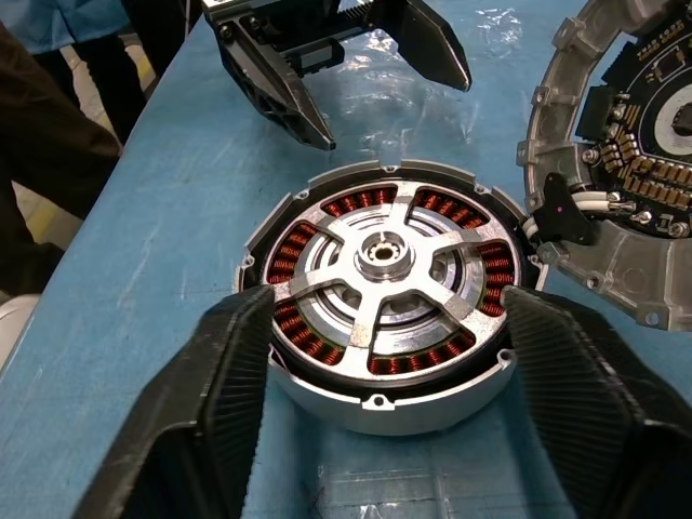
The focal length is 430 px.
Which of these is closer to the viewer: point <386, 101> or point <422, 451>? Tell me briefly.
Answer:
Point <422, 451>.
The spoked rotor at pixel <386, 256> nearer to the lens than point <521, 341>? (yes/no)
Answer:
no
Which lies at a shorter distance from the camera: point <304, 391> or point <524, 49>? Tell me briefly.
Answer:
Going with point <304, 391>.
What depth would a depth sensor at the camera report for point <321, 293>, in millimeters? Answer in a sentence.
Answer:
I'd estimate 134 millimeters.
Measure how far point <386, 101> and the spoked rotor at pixel <386, 256> are from each other. In millimeters, please. Answer in a sentence.
Answer:
It's about 155 millimeters.
How far away from the viewer does point <622, 78> sit, in millimeters? Answer in a sentence.
Answer:
It's roughly 110 millimeters from the lens.
How far apart are point <422, 451> and point <321, 293> in real space, point to point, in millimeters? Tell me briefly.
Answer:
Straight line: 56 millimeters.
